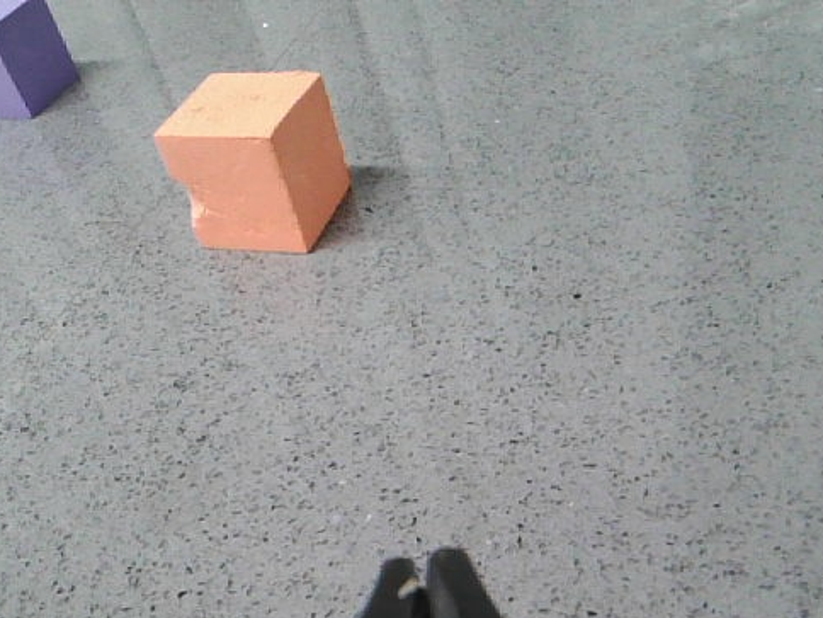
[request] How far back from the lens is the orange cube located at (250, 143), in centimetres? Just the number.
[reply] 36.1
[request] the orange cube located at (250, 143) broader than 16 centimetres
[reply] No
